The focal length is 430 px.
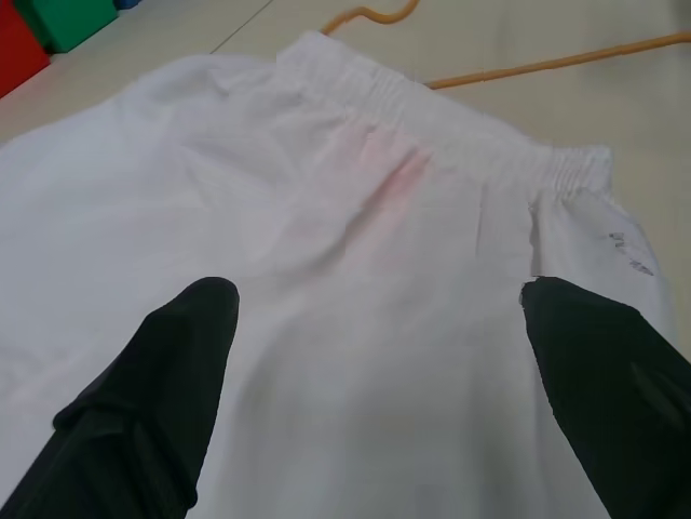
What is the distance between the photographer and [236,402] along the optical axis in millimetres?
156

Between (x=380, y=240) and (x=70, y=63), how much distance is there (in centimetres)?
45.1

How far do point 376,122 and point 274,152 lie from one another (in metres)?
0.06

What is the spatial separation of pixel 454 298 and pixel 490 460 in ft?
0.20

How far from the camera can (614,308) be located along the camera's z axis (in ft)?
0.25

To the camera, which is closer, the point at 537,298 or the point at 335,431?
the point at 537,298

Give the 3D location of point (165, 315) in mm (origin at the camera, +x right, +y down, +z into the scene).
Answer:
(-33, 10, 79)

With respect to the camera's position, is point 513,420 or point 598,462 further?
point 513,420

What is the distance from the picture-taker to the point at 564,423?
0.08 meters

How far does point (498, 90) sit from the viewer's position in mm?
266

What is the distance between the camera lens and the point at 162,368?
2.55 inches

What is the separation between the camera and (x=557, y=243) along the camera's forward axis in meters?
0.18

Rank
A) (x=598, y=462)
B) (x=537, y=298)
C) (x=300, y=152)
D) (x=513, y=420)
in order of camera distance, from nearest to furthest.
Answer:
(x=598, y=462)
(x=537, y=298)
(x=513, y=420)
(x=300, y=152)

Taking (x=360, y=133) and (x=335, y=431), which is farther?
(x=360, y=133)

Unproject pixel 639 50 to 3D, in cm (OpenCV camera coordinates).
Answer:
(19.1, -13.9, 27.2)

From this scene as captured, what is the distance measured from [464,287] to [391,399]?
0.06 m

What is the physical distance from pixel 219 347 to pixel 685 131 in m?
0.25

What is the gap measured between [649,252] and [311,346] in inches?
5.63

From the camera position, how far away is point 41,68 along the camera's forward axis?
0.45 metres

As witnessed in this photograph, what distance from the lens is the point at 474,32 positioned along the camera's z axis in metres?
0.32

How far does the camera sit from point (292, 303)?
0.18 meters

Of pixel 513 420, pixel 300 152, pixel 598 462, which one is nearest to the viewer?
pixel 598 462

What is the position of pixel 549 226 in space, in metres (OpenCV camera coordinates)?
(0.090, -0.016, 0.188)
